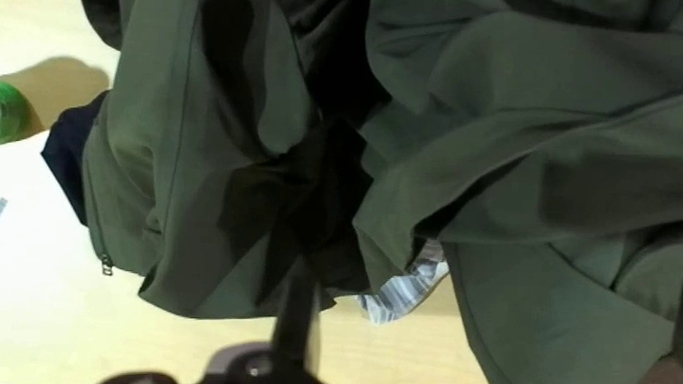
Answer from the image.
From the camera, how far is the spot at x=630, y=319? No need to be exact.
9 inches

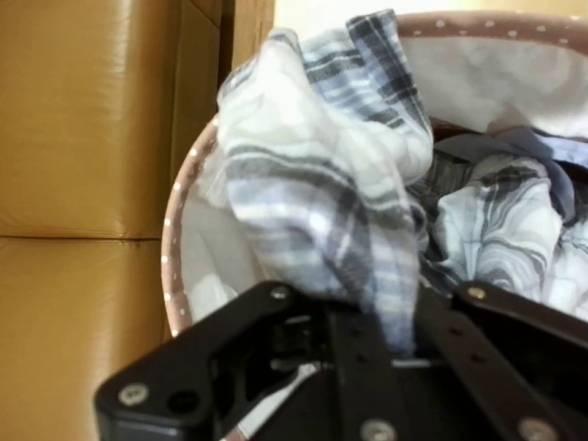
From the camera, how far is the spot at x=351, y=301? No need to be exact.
5 inches

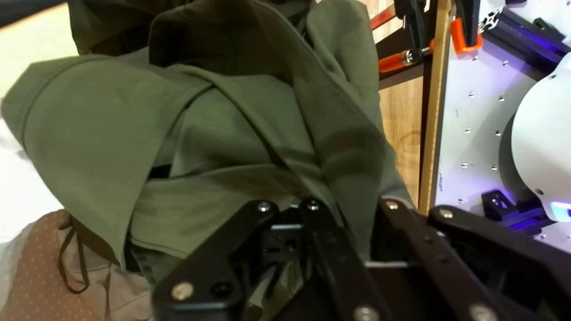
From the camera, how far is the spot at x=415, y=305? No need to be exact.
3 inches

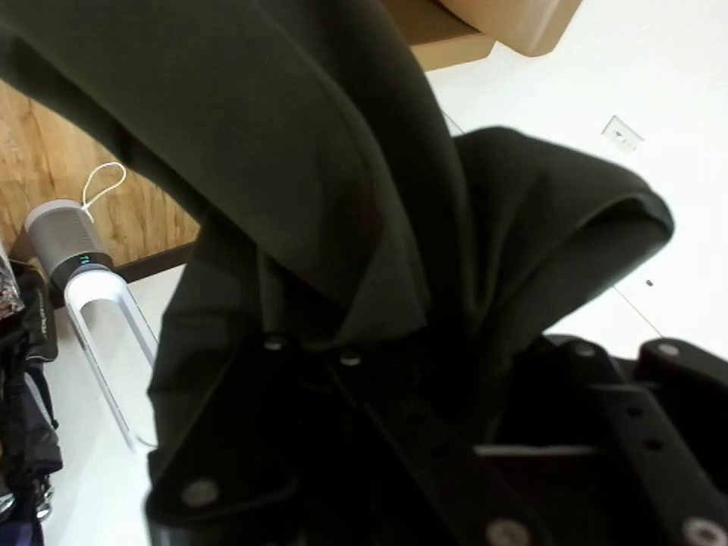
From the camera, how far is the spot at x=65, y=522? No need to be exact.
77 inches

